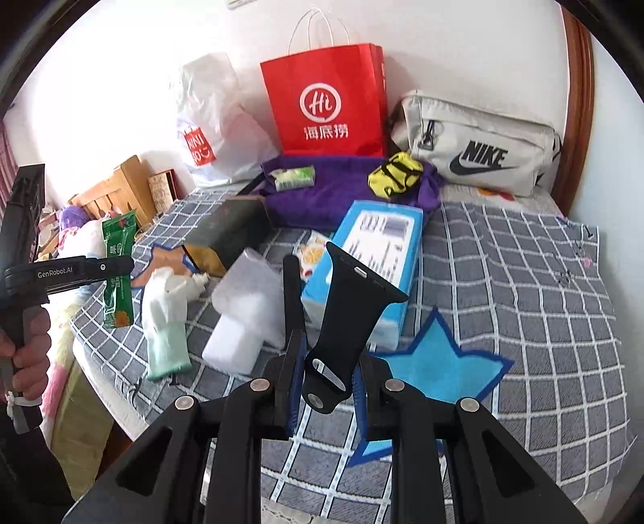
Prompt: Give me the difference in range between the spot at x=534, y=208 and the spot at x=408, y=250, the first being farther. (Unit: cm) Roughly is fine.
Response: roughly 11 centimetres

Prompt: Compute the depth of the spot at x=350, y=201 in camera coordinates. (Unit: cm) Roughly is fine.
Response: roughly 40 centimetres

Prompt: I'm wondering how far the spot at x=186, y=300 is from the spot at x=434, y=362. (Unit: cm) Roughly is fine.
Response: roughly 28 centimetres

